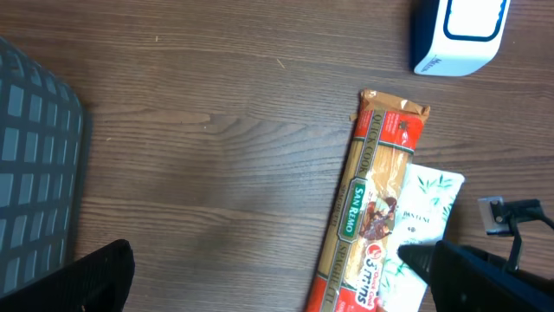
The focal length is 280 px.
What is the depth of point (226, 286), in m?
0.366
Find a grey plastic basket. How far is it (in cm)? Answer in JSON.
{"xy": [43, 113], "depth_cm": 26.9}
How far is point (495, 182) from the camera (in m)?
0.404
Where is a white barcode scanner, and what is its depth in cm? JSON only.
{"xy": [456, 25], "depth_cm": 34.5}
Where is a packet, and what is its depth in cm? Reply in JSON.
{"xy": [393, 117], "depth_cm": 35.9}
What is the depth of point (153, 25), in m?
0.388
